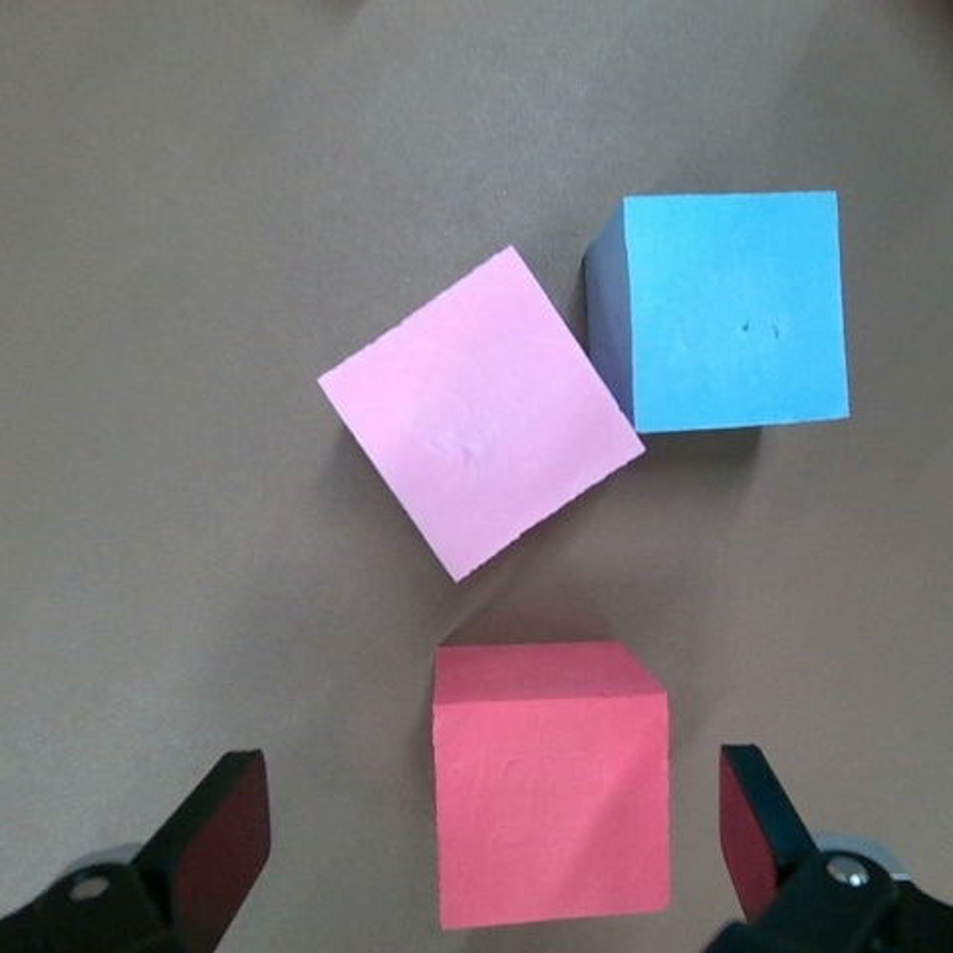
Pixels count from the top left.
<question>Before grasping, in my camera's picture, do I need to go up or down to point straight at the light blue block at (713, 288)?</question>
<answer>up</answer>
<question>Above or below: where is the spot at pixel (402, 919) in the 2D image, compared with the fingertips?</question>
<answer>below</answer>
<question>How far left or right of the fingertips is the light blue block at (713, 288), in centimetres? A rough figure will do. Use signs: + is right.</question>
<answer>6</answer>
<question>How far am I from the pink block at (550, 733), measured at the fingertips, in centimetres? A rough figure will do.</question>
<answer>4</answer>
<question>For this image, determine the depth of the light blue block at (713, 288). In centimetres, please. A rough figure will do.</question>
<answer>20</answer>
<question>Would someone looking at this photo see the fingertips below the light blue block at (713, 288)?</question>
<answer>yes</answer>
